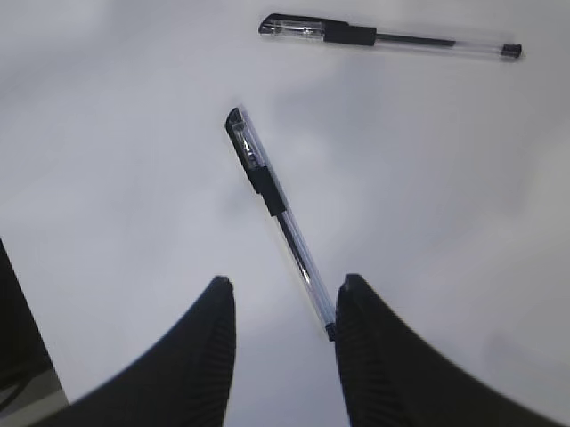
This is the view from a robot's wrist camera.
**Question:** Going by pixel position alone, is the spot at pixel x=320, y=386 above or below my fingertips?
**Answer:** Below.

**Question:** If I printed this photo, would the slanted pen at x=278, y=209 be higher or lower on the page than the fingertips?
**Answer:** Higher.

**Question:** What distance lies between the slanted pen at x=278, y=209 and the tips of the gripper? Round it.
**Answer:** 6 in.

